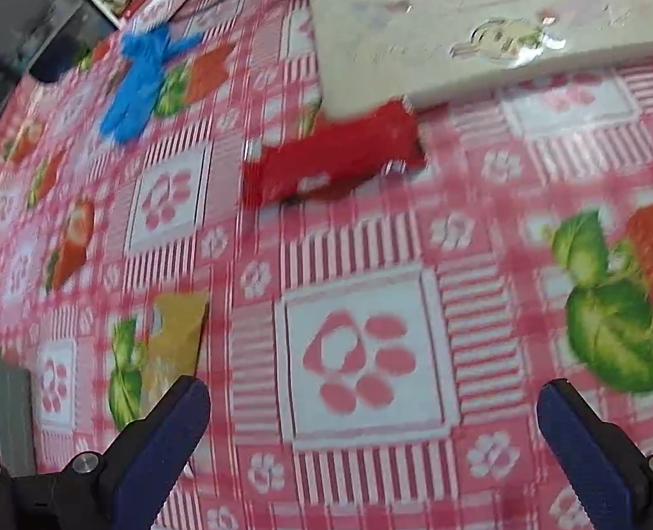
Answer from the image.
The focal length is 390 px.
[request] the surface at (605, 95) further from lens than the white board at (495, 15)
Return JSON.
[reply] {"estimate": false}
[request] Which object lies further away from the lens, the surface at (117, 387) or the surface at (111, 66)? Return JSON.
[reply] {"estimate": "surface at (111, 66)"}
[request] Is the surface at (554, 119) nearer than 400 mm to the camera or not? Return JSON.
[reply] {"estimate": true}
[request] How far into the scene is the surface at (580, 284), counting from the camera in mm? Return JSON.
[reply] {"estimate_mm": 130}
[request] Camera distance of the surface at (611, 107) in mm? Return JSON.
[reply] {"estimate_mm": 146}
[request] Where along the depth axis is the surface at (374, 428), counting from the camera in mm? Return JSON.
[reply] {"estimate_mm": 146}
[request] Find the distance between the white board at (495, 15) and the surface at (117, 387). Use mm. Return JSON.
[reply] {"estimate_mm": 319}
